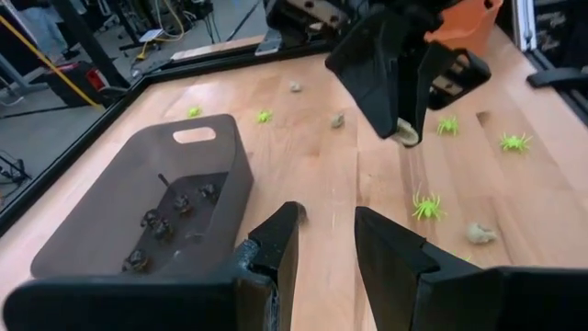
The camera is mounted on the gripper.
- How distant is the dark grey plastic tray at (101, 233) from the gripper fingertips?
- 11.1 inches
